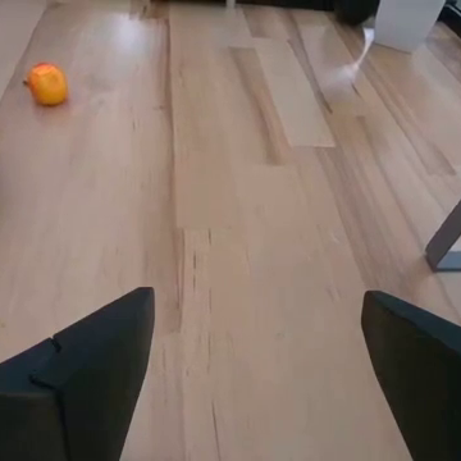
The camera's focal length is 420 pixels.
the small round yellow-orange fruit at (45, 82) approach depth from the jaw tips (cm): 24.8
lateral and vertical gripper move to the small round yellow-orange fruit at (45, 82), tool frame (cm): left: 15.4; up: 5.1
